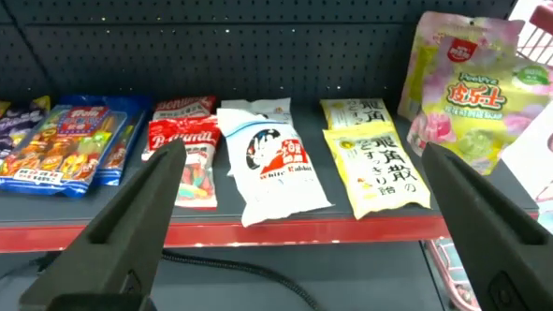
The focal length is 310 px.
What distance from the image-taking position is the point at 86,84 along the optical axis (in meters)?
0.613

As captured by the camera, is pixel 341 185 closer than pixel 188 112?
Yes

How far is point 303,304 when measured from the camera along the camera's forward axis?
68.2cm

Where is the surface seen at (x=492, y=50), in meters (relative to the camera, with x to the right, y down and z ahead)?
(0.306, -0.149, 0.434)

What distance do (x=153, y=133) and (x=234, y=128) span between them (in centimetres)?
14.7

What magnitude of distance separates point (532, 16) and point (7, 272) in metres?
1.175

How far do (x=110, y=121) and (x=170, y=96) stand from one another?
0.125 m

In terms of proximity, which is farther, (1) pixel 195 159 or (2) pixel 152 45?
(2) pixel 152 45

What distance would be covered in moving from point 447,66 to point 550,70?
11.9 cm

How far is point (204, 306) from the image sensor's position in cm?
68.3

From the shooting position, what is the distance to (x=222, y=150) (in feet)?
1.733

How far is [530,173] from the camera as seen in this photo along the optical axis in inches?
33.14

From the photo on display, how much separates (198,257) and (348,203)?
1.517 ft

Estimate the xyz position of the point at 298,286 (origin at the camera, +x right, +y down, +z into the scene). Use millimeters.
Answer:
(51, 301, 704)

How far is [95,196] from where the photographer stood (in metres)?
0.468

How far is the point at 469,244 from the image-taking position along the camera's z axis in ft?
0.317

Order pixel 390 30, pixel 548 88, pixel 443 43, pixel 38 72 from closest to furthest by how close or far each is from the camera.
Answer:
pixel 548 88 → pixel 443 43 → pixel 390 30 → pixel 38 72

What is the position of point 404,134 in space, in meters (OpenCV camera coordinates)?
(0.236, -0.038, 0.564)

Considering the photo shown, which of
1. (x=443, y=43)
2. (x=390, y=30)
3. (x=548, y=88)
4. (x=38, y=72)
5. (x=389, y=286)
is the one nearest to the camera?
(x=548, y=88)

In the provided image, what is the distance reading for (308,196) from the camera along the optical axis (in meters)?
0.434

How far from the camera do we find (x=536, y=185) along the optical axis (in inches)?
34.38

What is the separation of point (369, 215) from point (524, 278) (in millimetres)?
374

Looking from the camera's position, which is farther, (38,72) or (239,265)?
(239,265)
